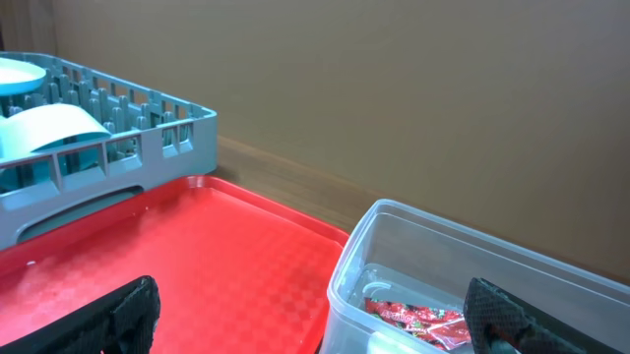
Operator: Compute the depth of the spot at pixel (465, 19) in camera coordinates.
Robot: 47.4 cm
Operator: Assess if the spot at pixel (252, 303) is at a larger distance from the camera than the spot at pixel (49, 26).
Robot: Nope
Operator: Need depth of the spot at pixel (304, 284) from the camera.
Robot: 35.8 cm
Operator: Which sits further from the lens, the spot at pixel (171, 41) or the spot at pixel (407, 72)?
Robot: The spot at pixel (171, 41)
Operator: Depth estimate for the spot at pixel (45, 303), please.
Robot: 27.4 cm
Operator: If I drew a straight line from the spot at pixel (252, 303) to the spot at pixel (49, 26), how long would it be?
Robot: 97.4 cm
